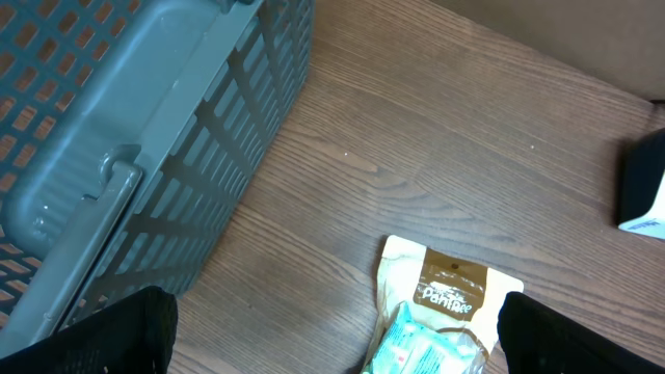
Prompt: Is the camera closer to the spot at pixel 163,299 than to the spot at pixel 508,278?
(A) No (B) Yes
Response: B

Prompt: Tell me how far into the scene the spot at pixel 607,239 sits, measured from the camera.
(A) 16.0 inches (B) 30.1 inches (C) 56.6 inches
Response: A

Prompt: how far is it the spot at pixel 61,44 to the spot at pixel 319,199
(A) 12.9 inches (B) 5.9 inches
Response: A

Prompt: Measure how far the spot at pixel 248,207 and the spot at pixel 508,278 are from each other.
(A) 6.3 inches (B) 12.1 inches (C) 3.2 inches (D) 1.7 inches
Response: B

